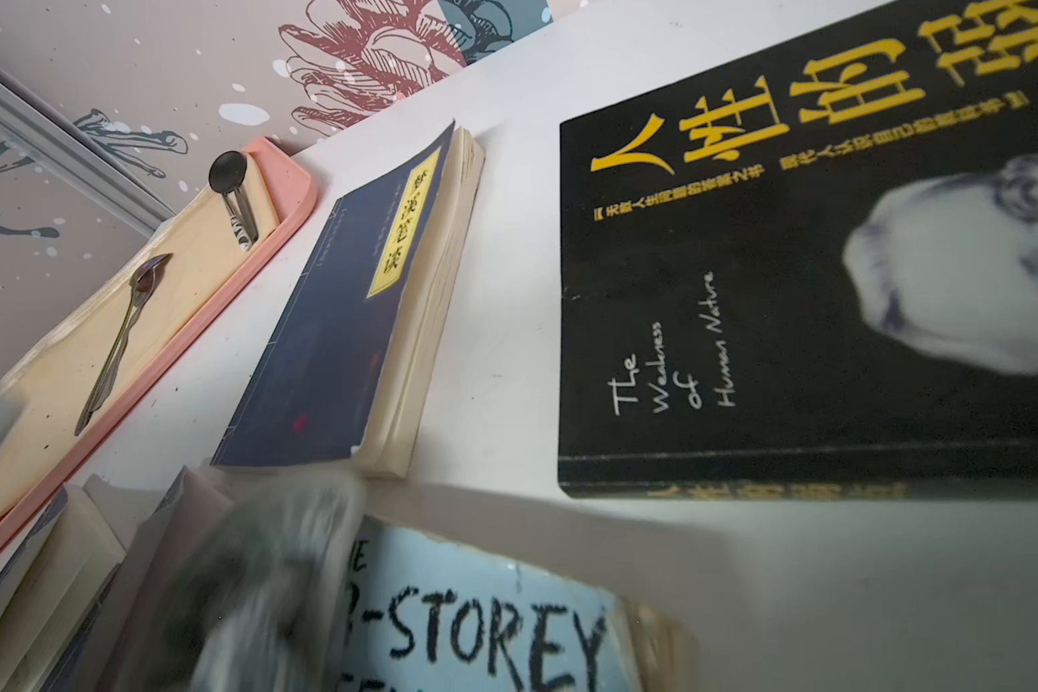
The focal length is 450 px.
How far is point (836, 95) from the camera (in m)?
0.148
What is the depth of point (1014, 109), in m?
0.116
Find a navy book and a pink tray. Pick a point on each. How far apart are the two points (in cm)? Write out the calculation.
Navy book: pixel (301, 416), depth ≈ 19.3 cm
Pink tray: pixel (291, 186), depth ≈ 40.5 cm
Offset across the image ≈ 17.3 cm
Depth offset = 40.5 − 19.3 = 21.2 cm
Total distance = √(offset across the image² + depth offset²) = √(17.3² + 21.2²) = 27.4 cm
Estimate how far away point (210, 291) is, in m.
0.354
